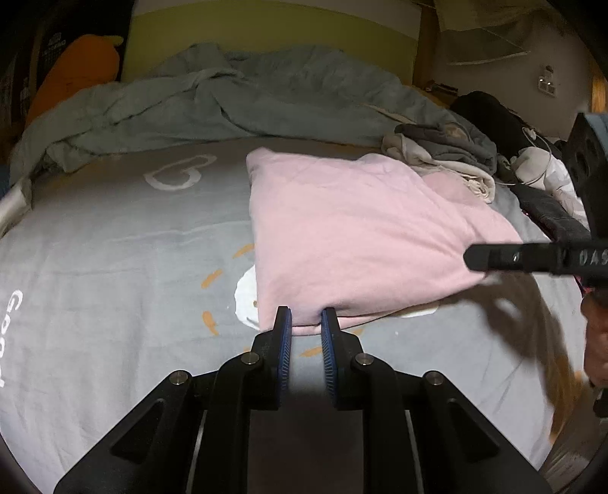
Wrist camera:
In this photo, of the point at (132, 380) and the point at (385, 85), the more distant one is the point at (385, 85).
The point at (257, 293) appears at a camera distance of 13.3 centimeters.
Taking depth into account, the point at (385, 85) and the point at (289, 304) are 76.0 centimeters apart.
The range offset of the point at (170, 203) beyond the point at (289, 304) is 9.4 centimeters.
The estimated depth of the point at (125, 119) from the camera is 37.9 centimeters.
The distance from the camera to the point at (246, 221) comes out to 20.6 centimeters.
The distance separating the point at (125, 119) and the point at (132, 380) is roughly 61.2 centimeters.
